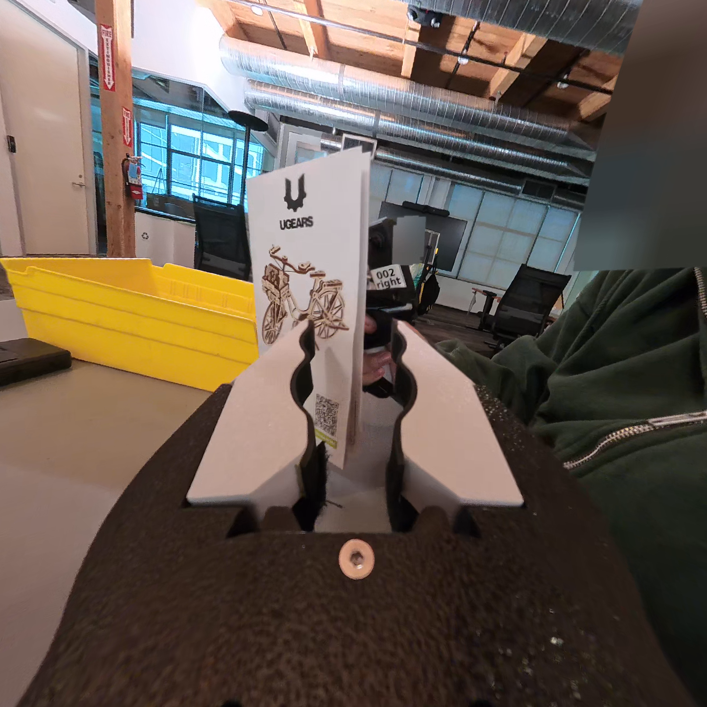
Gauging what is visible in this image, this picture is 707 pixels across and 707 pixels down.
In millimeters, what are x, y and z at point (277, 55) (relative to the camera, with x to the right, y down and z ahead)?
(-984, -3845, 3821)

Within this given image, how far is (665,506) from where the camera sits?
6.00 inches

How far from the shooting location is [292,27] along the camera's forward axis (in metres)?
3.94

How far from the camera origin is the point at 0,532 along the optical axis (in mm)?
170

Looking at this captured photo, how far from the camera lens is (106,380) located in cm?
32.9

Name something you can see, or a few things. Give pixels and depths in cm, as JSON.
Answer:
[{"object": "white instruction booklet", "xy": [306, 237], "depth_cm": 16.2}, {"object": "yellow bin", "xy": [134, 317], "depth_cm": 32.2}]

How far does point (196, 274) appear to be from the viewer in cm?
50.7

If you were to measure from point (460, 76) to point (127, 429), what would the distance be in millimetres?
5667

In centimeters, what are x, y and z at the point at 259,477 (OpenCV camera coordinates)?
(-2.1, 2.8, 6.6)

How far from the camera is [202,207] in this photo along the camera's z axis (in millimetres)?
2036

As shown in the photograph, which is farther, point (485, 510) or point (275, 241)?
point (275, 241)

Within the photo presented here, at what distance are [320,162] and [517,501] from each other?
157mm

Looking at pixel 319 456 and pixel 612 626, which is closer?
pixel 612 626

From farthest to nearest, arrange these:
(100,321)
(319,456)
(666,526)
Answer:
(100,321) > (319,456) > (666,526)

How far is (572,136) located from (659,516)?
18.356 ft

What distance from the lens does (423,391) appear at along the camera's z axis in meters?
0.09

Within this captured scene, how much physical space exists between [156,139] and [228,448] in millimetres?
6901

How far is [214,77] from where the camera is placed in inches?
153.91
